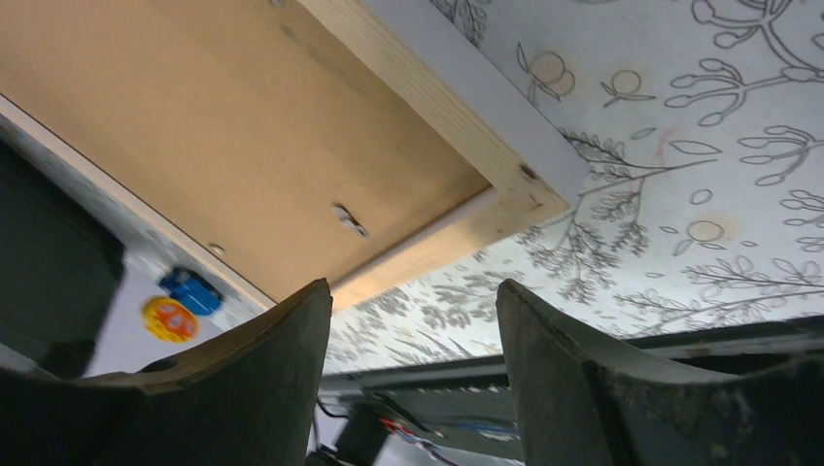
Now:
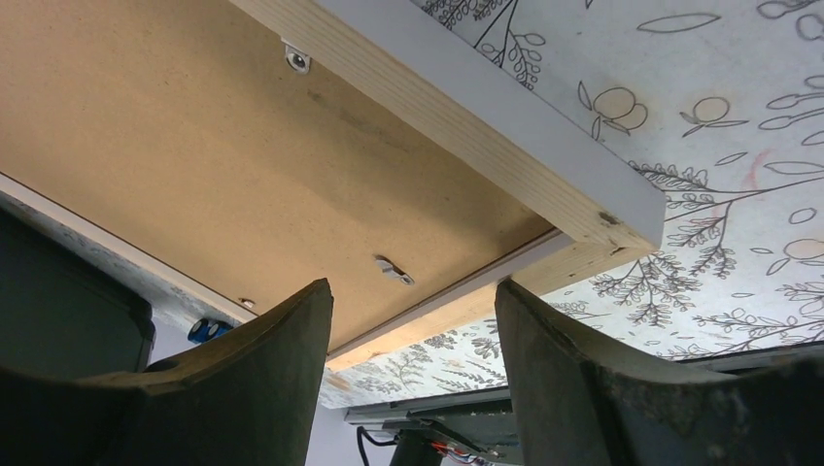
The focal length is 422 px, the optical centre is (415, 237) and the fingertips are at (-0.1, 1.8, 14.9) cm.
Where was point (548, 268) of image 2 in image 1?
[480, 222]
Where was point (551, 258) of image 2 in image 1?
[483, 212]
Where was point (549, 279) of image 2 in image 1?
[482, 234]
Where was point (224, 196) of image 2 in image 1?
[201, 128]
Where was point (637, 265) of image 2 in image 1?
[567, 237]
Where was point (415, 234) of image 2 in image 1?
[370, 183]
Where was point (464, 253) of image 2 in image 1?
[412, 207]
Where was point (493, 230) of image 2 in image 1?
[437, 184]
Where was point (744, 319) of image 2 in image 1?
[656, 301]
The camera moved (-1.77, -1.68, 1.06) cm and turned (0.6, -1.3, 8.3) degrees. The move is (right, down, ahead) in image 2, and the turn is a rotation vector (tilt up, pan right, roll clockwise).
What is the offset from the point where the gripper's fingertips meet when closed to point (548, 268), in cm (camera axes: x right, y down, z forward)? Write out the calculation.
In image 1: (480, 222)
Lens distortion: small
Without the rotation = (480, 222) rotated by (-0.6, 1.3, -8.3) degrees = (487, 216)
Shift in x = 487 - 548 = -61 px
Pixels from centre = 487 - 415 = 72 px
Depth = (focal length × move right - pixels from centre × move ahead) / shift = (422 × (-1.77) - 72 × 1.06) / (-61) = (-746.94 - 76.32) / (-61) = -823.26 / (-61) = 13.5 cm
Right of the camera = (x - centre x) × depth / focal length = (548 - 415) × 13.5 / 422 = 4.3 cm
Down from the camera = (y - centre y) × depth / focal length = (268 - 237) × 13.5 / 422 = 1.0 cm
Offset = (right, down, depth) - fingertips = (4.3, 1.0, 13.5) - (-0.1, 1.8, 14.9) = (4.4, -0.8, -1.4) cm
Between the fingers? maybe
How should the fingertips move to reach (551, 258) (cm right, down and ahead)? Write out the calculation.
In image 1: (483, 212)
Lens distortion: small
Without the rotation = (483, 212) rotated by (-0.6, 1.3, -8.3) degrees = (489, 206)
Shift in x = 489 - 551 = -62 px
Pixels from centre = 489 - 415 = 74 px
Depth = (focal length × move right - pixels from centre × move ahead) / shift = (422 × (-1.77) - 74 × 1.06) / (-62) = (-746.94 - 78.44) / (-62) = -825.38 / (-62) = 13.3 cm
Right of the camera = (x - centre x) × depth / focal length = (551 - 415) × 13.3 / 422 = 4.3 cm
Down from the camera = (y - centre y) × depth / focal length = (258 - 237) × 13.3 / 422 = 0.7 cm
Offset = (right, down, depth) - fingertips = (4.3, 0.7, 13.3) - (-0.1, 1.8, 14.9) = (4.4, -1.1, -1.6) cm
Between the fingers? no
